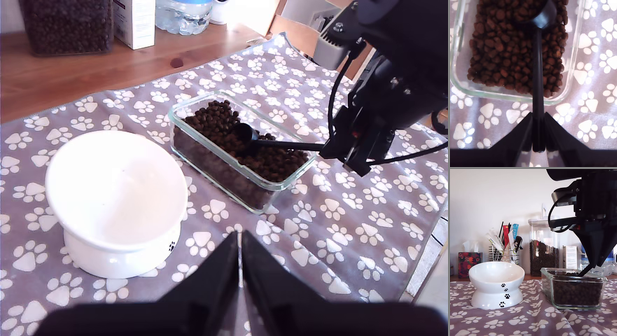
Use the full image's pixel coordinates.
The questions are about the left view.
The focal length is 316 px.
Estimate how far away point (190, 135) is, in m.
0.389
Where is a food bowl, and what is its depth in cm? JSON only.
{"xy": [116, 189], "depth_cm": 33.5}
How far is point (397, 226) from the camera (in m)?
0.436
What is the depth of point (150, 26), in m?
0.635
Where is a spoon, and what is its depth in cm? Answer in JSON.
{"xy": [270, 142], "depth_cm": 42.6}
